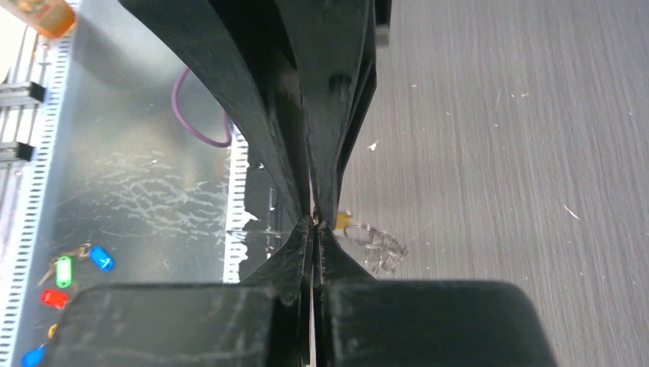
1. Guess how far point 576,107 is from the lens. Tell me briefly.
Its depth is about 490 millimetres.
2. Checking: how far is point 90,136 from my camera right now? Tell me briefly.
Close to 581 millimetres.
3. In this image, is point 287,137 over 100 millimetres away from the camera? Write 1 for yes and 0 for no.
1
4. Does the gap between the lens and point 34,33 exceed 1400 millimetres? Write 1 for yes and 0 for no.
0
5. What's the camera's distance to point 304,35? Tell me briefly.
It's about 88 millimetres away.
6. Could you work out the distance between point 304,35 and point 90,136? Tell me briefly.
That's roughly 639 millimetres.
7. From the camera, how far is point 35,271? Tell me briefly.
Somewhere near 539 millimetres.
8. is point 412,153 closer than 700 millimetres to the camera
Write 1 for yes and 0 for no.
1
